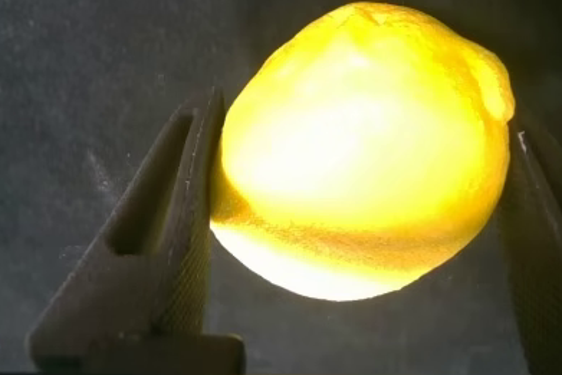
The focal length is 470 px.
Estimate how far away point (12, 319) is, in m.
0.228
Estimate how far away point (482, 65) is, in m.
0.104
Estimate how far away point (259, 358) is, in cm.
22.0
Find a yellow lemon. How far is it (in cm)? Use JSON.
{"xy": [361, 164], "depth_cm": 9.4}
